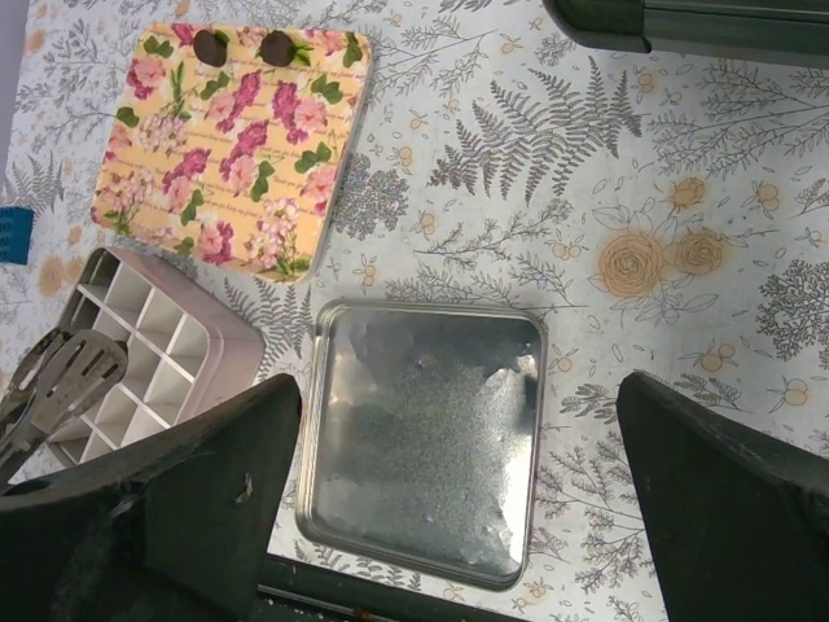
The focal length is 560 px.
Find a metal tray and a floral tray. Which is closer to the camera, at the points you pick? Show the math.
Metal tray: at (426, 381), depth ≈ 40.9 cm
Floral tray: at (232, 132), depth ≈ 50.9 cm
Compare the depths: 40.9 < 50.9
Closer: metal tray
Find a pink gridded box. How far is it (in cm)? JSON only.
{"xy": [194, 346], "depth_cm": 44.9}
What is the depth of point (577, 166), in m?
0.38
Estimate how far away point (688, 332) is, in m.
0.34
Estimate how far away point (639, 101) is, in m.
0.37
